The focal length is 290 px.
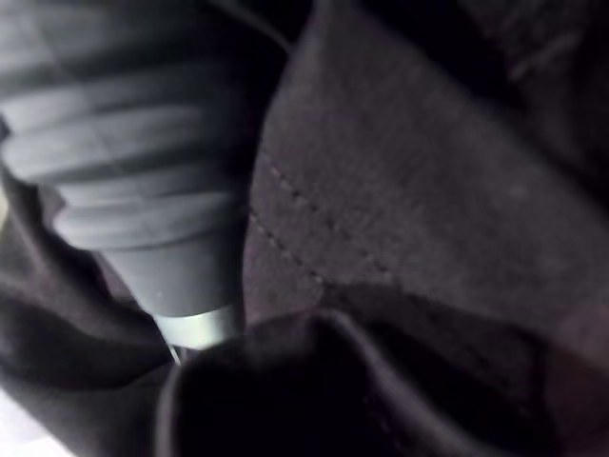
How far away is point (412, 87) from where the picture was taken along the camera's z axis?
0.247ft

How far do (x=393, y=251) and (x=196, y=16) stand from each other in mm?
70

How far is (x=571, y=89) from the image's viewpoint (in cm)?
6.9

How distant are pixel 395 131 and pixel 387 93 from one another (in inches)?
0.40

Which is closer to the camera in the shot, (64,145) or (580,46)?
(64,145)

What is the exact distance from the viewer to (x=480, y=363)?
0.082 meters

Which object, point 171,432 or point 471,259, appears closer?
point 171,432

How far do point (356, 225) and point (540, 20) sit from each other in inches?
2.58

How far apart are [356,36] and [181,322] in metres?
0.084

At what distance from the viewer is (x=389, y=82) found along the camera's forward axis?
0.250 feet

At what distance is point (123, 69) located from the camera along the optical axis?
4.1 centimetres

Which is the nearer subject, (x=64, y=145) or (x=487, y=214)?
(x=64, y=145)

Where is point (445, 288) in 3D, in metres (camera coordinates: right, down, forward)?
(0.043, 0.014, 0.082)

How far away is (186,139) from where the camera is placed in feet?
0.158

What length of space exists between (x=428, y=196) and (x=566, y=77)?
0.042 m

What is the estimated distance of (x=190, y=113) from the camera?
1.85 inches

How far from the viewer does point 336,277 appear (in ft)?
0.278

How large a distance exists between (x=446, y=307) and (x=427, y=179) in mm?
37

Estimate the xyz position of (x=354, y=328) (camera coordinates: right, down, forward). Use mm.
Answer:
(15, 23, 74)

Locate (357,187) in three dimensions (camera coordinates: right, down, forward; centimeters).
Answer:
(1.7, -1.5, 8.2)

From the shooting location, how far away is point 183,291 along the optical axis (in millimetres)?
61
